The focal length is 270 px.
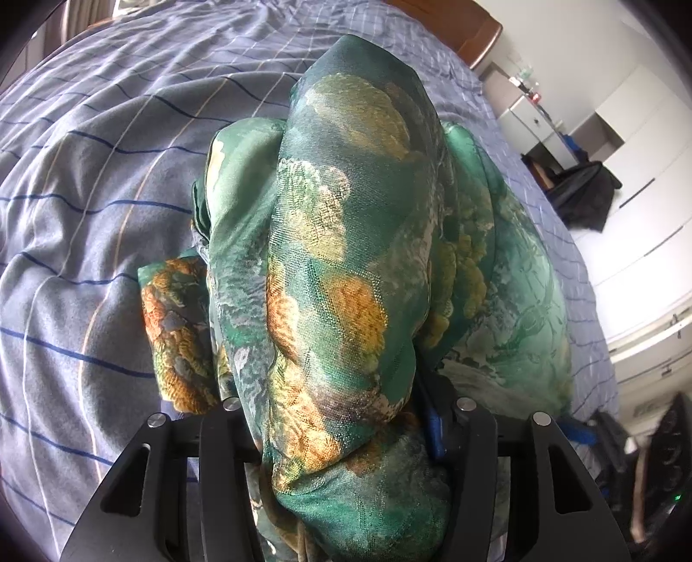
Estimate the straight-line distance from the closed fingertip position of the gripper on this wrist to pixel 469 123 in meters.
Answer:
0.681

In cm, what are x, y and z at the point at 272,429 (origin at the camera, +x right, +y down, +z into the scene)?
(-1.9, 3.8, 6.3)

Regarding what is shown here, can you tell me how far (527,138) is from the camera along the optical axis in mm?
1181

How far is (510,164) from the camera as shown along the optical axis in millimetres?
527

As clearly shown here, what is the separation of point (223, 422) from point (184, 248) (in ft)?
0.356

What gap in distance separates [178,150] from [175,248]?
0.071m

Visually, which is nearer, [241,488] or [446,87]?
[241,488]

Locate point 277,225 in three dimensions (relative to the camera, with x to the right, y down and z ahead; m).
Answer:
(-0.016, -0.016, 0.066)

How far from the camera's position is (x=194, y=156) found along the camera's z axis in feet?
0.476

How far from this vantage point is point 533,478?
0.139 ft

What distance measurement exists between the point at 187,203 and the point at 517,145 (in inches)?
72.20

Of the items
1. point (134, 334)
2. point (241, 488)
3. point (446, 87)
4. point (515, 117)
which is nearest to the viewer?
point (241, 488)

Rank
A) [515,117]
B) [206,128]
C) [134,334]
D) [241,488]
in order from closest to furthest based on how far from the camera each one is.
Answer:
1. [241,488]
2. [134,334]
3. [206,128]
4. [515,117]

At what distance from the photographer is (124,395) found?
0.088m

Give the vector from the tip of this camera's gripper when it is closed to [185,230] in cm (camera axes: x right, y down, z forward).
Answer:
(-9.2, -6.8, 0.5)

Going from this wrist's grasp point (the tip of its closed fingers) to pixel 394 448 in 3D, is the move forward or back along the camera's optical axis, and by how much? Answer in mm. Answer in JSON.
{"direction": "back", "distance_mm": 66}

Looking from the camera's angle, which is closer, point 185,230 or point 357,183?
point 357,183

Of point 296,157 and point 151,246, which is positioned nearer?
point 296,157

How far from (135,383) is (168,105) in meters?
0.185

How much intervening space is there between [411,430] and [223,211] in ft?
0.322

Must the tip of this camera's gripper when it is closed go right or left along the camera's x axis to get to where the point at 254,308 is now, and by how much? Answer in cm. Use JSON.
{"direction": "left", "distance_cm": 2.8}

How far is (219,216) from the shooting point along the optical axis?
8.9 cm

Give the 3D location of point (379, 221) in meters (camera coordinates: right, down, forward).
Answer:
(0.009, -0.016, 0.063)

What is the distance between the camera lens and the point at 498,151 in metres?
0.536

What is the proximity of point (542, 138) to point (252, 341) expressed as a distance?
1898 mm

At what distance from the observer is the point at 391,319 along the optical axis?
0.062 meters

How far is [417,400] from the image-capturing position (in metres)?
0.082
